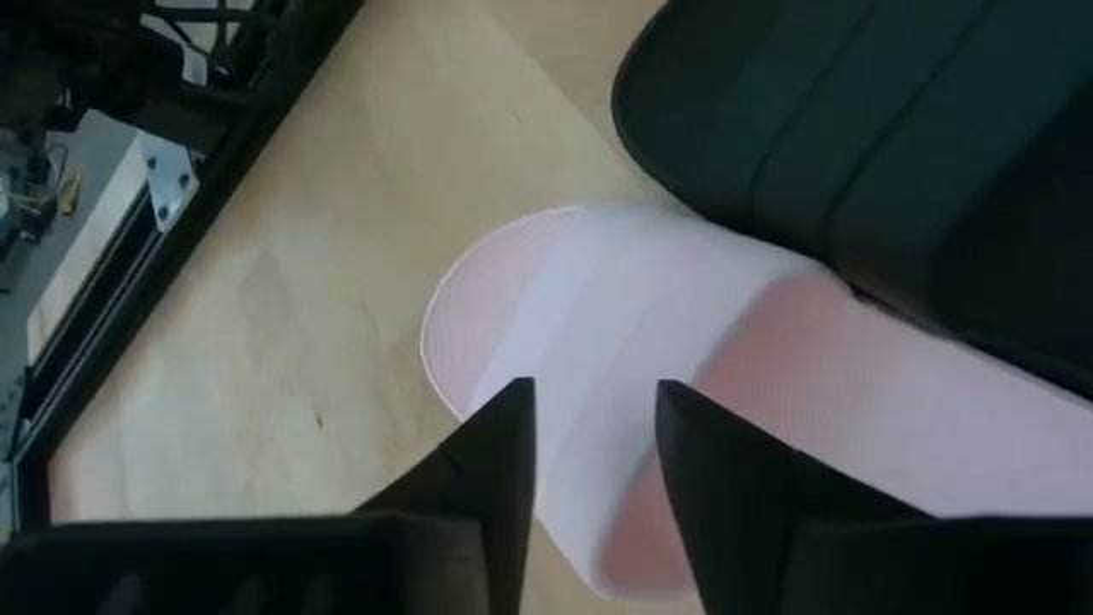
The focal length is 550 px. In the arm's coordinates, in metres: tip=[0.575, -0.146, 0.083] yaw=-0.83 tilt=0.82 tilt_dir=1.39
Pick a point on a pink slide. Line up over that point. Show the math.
Pink slide: at (602, 299)
Where the gripper would land: (730, 430)
Gap right in the picture ≈ -0.013 m
Gap up in the picture ≈ 0.031 m
Picture right, in the arm's axes = (cos(yaw), sin(yaw)) = (cos(-0.83), sin(-0.83)) = (0.675, -0.738)
Picture up, in the arm's axes = (-sin(yaw), cos(yaw)) = (0.738, 0.675)
Move = gap right * picture right + gap up * picture up = -0.013 * (0.675, -0.738) + 0.031 * (0.738, 0.675) = (0.014, 0.031) m
Goal = tip + move = (0.575, -0.146) + (0.014, 0.031) = (0.589, -0.115) m
Length of the move = sqrt(0.014^2 + 0.031^2) = 0.034 m
Already lined up (within 0.02 m)? 0.034 >= 0.02, so no
